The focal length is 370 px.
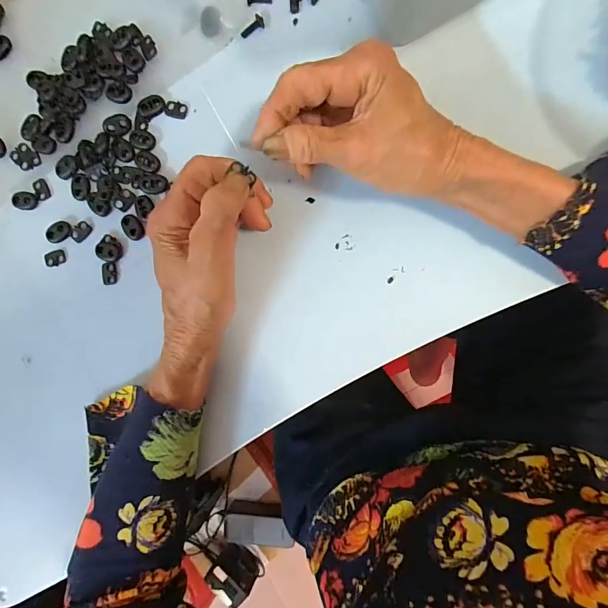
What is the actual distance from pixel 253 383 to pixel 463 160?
8.11 inches

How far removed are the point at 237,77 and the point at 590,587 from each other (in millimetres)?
404

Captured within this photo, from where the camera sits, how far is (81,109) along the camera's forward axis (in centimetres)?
29.2

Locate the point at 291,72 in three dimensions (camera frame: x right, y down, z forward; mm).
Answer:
(-7, -129, 207)

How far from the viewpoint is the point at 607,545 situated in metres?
0.215

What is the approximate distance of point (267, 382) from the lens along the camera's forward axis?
0.287 meters

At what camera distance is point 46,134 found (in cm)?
29.1

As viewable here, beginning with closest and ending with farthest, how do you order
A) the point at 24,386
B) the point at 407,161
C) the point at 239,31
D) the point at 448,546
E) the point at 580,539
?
the point at 407,161 → the point at 580,539 → the point at 448,546 → the point at 239,31 → the point at 24,386

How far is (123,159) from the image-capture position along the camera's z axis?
297mm

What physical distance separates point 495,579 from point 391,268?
0.209 m

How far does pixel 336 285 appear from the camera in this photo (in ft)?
0.933

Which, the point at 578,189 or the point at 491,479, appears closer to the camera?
the point at 578,189

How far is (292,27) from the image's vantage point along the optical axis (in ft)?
0.932

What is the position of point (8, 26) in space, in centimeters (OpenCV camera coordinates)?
(-25.4, -23.8, 31.2)

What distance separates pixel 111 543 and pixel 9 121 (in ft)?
1.109

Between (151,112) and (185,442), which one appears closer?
(185,442)

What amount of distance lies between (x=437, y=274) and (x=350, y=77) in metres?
0.143

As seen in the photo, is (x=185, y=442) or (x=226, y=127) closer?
(x=185, y=442)

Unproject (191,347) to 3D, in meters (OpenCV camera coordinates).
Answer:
(-0.073, 0.028, 0.236)

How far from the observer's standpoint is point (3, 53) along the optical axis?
312 mm

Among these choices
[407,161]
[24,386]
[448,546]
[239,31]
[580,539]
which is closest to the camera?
[407,161]

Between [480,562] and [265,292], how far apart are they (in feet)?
0.759

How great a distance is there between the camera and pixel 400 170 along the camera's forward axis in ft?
0.686
